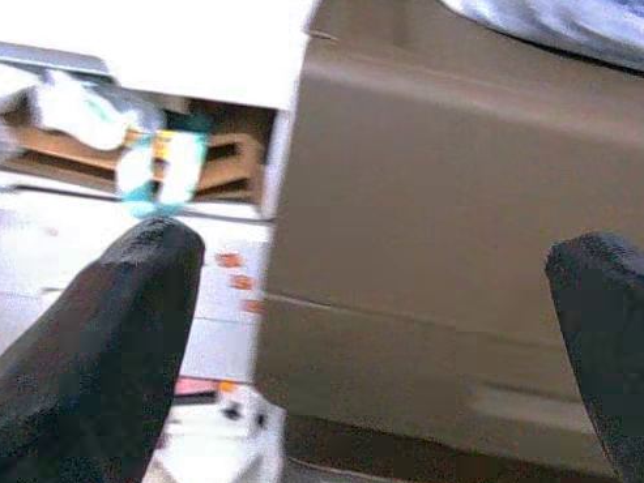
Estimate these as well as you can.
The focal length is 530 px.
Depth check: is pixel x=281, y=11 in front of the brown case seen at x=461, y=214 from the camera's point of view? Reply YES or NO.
NO
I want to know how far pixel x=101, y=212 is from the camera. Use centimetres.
approximately 49.7 centimetres
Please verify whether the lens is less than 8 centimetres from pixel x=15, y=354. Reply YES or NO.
YES
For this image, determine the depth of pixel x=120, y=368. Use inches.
approximately 2.6 inches
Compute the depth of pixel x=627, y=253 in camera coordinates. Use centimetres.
approximately 8.4 centimetres
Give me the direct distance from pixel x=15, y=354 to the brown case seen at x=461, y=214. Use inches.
approximately 7.7 inches
